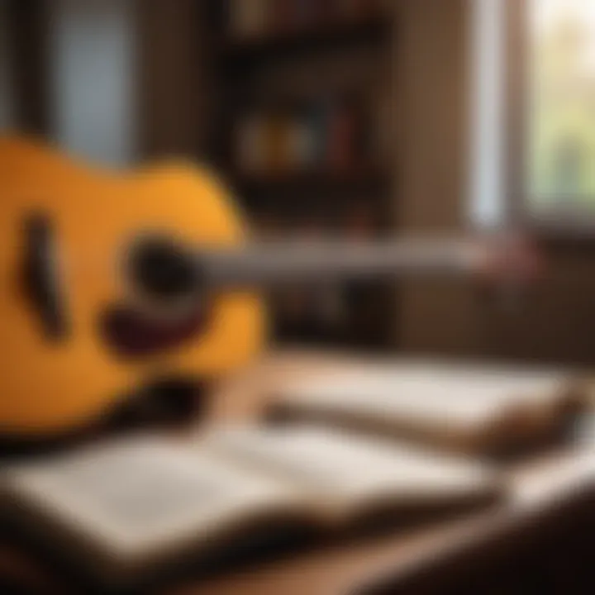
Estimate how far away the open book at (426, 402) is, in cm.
79.9
